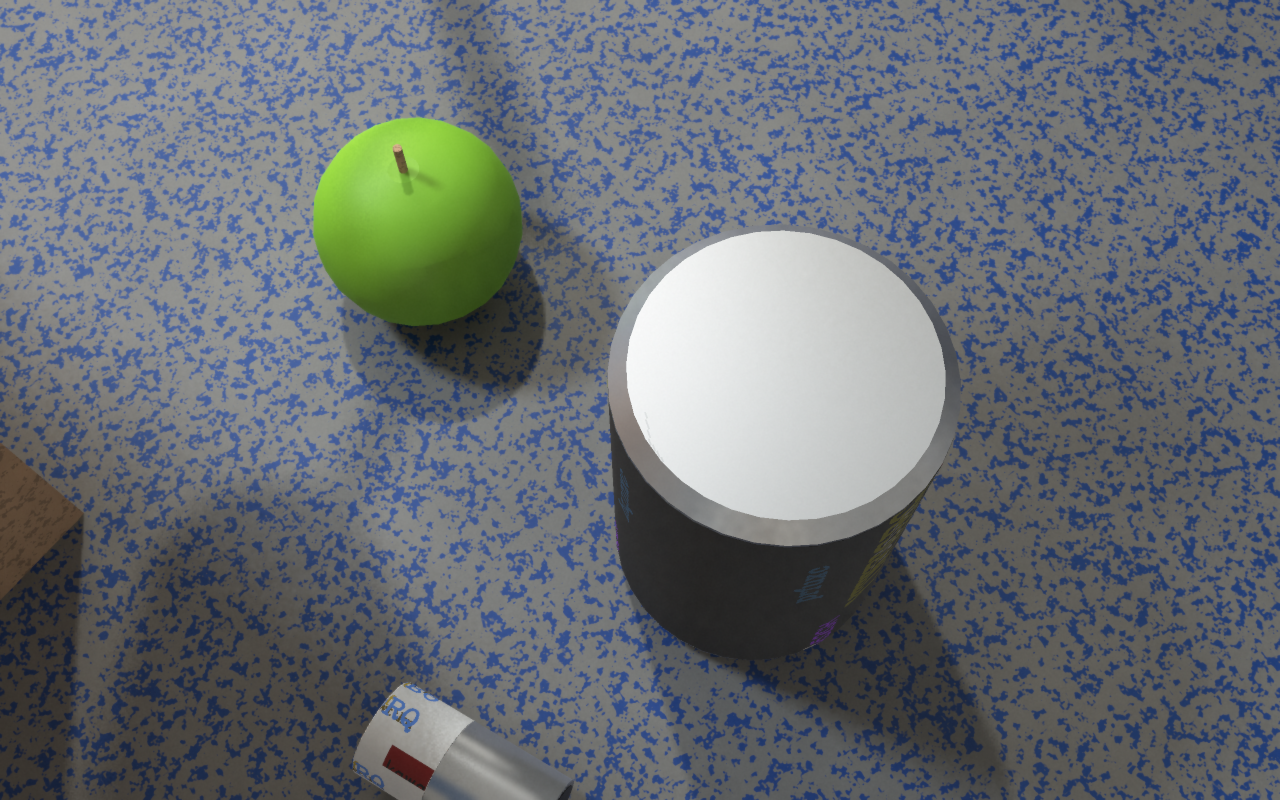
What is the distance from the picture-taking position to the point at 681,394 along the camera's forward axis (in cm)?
27.4

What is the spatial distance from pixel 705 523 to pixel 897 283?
2.64 inches

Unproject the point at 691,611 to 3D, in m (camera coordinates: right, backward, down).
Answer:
(0.013, -0.328, 0.052)

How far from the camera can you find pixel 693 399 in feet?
0.896

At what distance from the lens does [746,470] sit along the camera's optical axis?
0.876ft

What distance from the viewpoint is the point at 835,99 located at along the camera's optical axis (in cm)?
43.6

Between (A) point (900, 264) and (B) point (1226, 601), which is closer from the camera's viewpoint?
(B) point (1226, 601)

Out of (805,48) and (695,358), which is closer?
(695,358)

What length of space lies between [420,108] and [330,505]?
138 millimetres

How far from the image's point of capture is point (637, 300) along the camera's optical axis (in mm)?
285

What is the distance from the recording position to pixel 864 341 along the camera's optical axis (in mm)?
278

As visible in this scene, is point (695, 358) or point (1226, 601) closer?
point (695, 358)

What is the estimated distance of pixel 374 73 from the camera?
441 millimetres

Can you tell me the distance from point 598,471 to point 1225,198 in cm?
21.7

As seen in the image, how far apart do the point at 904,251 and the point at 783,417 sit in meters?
0.159

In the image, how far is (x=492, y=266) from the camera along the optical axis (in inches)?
14.68

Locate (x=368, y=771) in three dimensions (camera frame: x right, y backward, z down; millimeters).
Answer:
(-67, -331, 92)
